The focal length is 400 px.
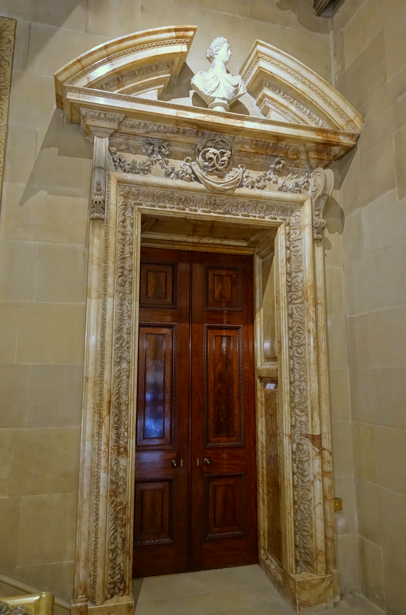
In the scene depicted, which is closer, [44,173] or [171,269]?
[44,173]

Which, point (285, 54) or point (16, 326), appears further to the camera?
point (285, 54)

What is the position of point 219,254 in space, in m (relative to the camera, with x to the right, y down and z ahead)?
(0.14, -0.46, 3.43)

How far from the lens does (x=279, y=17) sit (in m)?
3.31

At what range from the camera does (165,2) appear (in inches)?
119

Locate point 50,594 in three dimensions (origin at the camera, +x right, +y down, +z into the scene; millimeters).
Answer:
(-596, 1119, 1568)

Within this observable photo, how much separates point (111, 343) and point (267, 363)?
1323 mm

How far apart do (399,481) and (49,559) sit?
2.13 m

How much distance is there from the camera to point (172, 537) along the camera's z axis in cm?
300

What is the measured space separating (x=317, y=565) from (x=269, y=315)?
68.1 inches

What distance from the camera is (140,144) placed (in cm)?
275

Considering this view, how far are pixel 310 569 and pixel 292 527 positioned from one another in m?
0.28

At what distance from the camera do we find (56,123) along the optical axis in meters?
2.67

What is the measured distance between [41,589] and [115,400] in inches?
43.3

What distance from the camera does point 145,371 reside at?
3.13m

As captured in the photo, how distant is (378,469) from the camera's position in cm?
265

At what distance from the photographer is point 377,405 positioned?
106 inches

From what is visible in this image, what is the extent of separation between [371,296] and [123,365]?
175 centimetres

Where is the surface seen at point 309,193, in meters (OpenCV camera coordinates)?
(0.80, -0.85, 3.02)

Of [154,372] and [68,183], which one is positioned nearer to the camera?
[68,183]

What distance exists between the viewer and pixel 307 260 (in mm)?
2920
